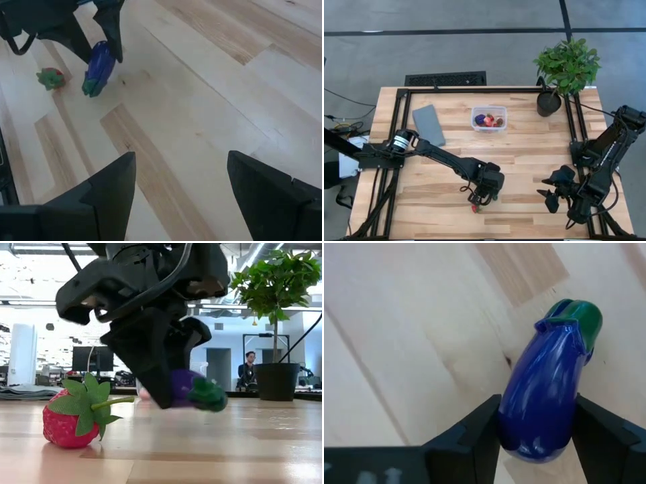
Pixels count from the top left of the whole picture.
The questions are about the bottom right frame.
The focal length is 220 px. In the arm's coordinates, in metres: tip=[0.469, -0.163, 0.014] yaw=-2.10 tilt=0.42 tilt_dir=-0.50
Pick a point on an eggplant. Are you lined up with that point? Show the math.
Eggplant: at (545, 397)
Going straight down, the gripper lands at: (534, 403)
Gap right in the picture ~ 0.001 m
Gap up in the picture ~ 0.005 m
Picture right, in the arm's axes = (cos(yaw), sin(yaw)) = (cos(-2.10), sin(-2.10)) = (-0.505, -0.863)
Picture up, in the arm's axes = (-sin(yaw), cos(yaw)) = (0.863, -0.505)
Move = gap right * picture right + gap up * picture up = 0.001 * (-0.505, -0.863) + 0.005 * (0.863, -0.505) = (0.004, -0.003) m
Goal = tip + move = (0.469, -0.163) + (0.004, -0.003) = (0.473, -0.166) m
Distance to move = sqrt(0.004**2 + (-0.003)**2) = 0.005 m
Lined up (within 0.02 m)? 0.005 < 0.02, so yes
